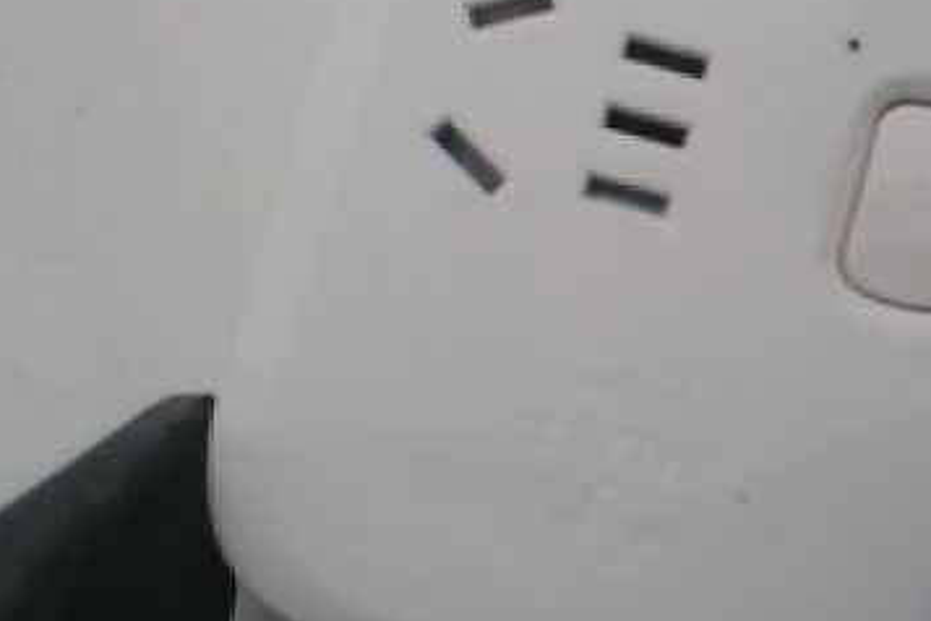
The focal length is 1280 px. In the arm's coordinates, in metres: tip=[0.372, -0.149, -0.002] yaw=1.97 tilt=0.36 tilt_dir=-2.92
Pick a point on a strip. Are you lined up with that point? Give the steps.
Strip: pixel (668, 413)
Where the gripper would land: (631, 537)
Gap right in the picture: about 0.003 m
Gap up in the picture: about 0.014 m
Picture right, in the arm's axes = (cos(yaw), sin(yaw)) = (cos(1.97), sin(1.97)) = (-0.389, 0.921)
Picture up, in the arm's axes = (-sin(yaw), cos(yaw)) = (-0.921, -0.389)
Move = gap right * picture right + gap up * picture up = 0.003 * (-0.389, 0.921) + 0.014 * (-0.921, -0.389) = (-0.014, -0.003) m
Goal = tip + move = (0.372, -0.149) + (-0.014, -0.003) = (0.358, -0.152) m
Distance to move = sqrt((-0.014)^2 + (-0.003)^2) = 0.014 m
Lined up (within 0.02 m)? 0.014 < 0.02, so yes
